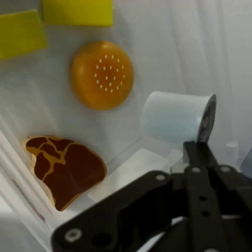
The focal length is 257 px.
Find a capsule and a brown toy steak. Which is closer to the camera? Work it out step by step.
Capsule: pixel (170, 117), depth ≈ 17.9 cm
Brown toy steak: pixel (66, 168), depth ≈ 24.7 cm
Compare the depths: 17.9 < 24.7
Closer to the camera: capsule
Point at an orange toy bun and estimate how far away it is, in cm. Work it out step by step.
Position in the image: (102, 74)
Edge pixels: (101, 40), (101, 109)
Span in the image = 109 - 40 = 69 px
Actual span ≈ 6.9 cm
Distance from the camera = focal length · actual span / span in the image = 257 · 6.9 / 69 = 25.7 cm
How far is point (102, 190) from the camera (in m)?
0.280
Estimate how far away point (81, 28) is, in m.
0.245
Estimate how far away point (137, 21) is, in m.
0.290
